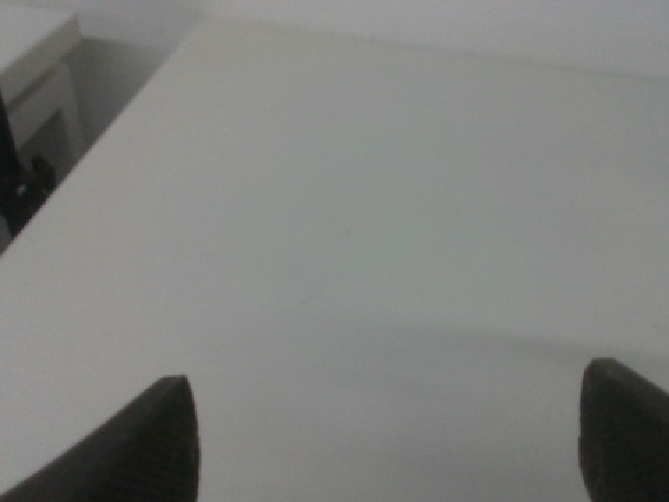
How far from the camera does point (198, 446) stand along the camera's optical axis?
120 mm

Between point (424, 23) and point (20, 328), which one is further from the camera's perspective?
point (424, 23)

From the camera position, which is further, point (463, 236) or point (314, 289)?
point (463, 236)

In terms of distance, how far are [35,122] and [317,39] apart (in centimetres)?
26.1

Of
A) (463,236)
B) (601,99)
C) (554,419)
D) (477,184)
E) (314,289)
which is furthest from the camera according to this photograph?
(601,99)

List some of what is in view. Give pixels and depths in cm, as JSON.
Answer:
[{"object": "pale cabinet", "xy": [24, 84], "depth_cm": 51.9}]

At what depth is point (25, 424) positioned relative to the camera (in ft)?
0.840

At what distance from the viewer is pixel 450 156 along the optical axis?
45.0 centimetres

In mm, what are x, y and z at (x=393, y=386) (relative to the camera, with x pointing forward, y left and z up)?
(281, -26, -61)

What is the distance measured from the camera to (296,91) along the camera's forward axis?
516 millimetres

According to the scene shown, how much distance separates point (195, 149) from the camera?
0.431 m

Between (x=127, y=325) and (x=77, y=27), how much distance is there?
0.409 meters

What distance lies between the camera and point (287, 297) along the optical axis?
32.3cm

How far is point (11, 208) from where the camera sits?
426 mm

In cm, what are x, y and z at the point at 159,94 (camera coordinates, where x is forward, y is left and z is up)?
(49.3, 13.3, 12.0)

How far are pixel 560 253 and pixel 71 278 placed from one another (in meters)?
0.269

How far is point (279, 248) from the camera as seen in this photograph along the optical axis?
35.4 centimetres

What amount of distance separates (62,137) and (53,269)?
33.1 centimetres
